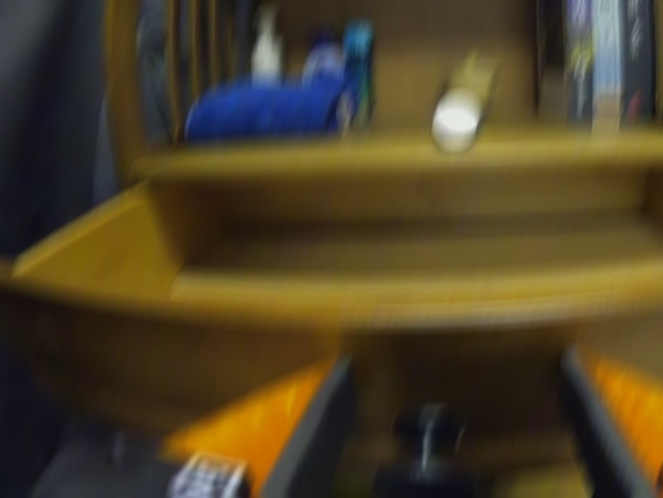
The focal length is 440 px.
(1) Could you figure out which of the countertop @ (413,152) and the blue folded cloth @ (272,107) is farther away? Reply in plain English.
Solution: The blue folded cloth is deeper.
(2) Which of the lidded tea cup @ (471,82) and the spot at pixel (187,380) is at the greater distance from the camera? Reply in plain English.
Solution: The lidded tea cup @ (471,82), I'd say.
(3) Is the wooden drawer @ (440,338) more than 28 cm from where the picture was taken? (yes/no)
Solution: no
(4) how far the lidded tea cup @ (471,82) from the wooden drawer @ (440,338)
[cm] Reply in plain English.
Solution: They're about 49.1 cm apart.
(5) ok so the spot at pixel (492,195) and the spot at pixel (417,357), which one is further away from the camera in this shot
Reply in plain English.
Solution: The spot at pixel (492,195) is deeper.
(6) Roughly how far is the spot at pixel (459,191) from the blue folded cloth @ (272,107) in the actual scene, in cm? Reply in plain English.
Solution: Straight line: 22.8 cm.
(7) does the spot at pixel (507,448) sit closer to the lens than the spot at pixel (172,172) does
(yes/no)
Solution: yes
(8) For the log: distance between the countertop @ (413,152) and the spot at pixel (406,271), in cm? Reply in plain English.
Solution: 13.5 cm or so.
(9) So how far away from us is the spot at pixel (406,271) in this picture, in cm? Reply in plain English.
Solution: Close to 41.1 cm.
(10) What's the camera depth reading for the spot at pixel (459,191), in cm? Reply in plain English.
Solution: Close to 46.1 cm.
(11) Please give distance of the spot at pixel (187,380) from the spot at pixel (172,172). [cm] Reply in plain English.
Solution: Roughly 25.2 cm in a straight line.
